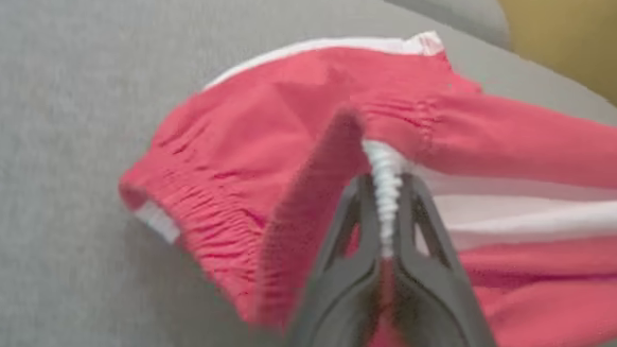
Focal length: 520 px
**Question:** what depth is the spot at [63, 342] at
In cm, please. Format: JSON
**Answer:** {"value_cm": 18}

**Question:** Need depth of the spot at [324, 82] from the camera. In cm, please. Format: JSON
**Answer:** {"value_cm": 23}

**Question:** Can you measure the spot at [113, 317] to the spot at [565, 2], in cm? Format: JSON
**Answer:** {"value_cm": 79}

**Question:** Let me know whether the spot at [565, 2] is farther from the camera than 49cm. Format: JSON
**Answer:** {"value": true}

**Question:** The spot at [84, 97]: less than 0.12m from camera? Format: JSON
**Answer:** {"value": false}

